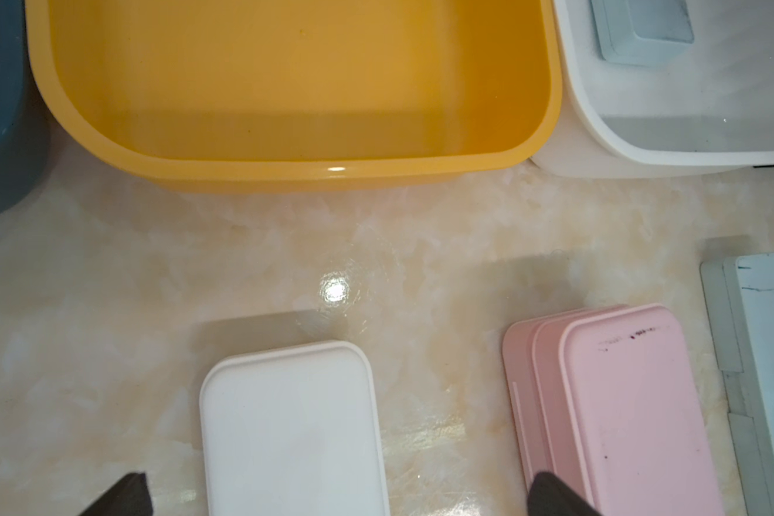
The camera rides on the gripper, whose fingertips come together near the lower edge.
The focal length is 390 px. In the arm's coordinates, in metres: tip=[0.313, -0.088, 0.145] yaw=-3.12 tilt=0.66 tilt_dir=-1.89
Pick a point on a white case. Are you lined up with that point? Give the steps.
White case: at (296, 479)
Where the gripper would land if it went straight down: (289, 414)
Gap right in the image: about 0.004 m
Gap up in the image: about -0.029 m
Image right, in the arm's axes = (cos(yaw), sin(yaw)) = (cos(-3.12), sin(-3.12)) = (-1.000, -0.022)
Image up, in the arm's axes = (-sin(yaw), cos(yaw)) = (0.022, -1.000)
Move = gap right * image right + gap up * image up = 0.004 * (-1.000, -0.022) + (-0.029) * (0.022, -1.000) = (-0.005, 0.029) m
Target = tip + move = (0.313, -0.088) + (-0.005, 0.029) = (0.308, -0.059) m
Length of the move = sqrt((-0.005)^2 + 0.029^2) = 0.029 m
Lined up (within 0.02 m)? 0.029 >= 0.02, so no
